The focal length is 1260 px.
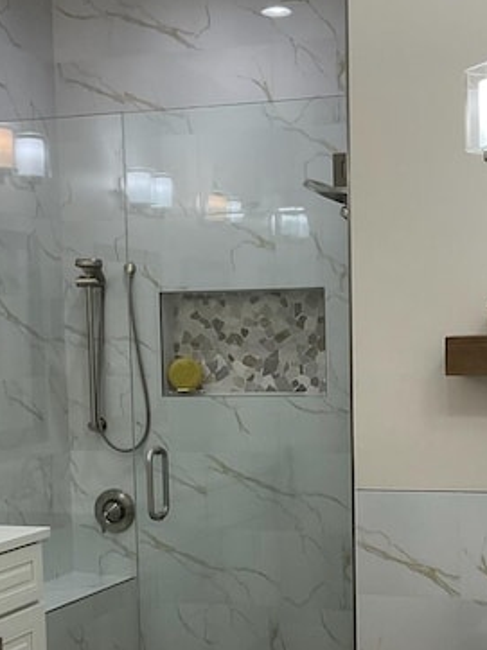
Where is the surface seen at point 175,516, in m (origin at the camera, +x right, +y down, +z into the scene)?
(-0.22, 0.63, 4.09)

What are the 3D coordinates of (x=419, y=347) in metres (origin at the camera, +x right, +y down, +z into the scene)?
(0.51, 0.07, 3.63)

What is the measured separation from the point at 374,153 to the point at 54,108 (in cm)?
189

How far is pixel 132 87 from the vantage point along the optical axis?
5.04m

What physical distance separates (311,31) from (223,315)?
1292mm

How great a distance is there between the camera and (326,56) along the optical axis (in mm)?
4746

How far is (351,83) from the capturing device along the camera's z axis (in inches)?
147

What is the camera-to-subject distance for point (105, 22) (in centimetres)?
508

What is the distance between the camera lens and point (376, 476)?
3.67 meters

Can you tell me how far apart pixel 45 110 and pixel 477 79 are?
9.77 feet

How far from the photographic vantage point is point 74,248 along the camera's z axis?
14.3ft

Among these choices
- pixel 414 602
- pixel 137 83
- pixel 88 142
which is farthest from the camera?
pixel 137 83

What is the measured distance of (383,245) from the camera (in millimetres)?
3673

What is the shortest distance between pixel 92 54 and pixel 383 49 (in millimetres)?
1745

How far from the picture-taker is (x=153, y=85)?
5001mm

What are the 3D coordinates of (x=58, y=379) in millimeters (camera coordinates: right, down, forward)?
(-655, 198, 4498)

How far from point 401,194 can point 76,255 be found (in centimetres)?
125

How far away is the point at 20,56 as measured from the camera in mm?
4937

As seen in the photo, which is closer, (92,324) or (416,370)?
(416,370)

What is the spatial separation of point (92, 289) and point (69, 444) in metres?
0.55

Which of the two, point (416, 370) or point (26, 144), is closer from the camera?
point (416, 370)

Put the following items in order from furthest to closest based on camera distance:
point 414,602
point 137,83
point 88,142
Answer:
point 137,83, point 88,142, point 414,602

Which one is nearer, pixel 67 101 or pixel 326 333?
pixel 326 333
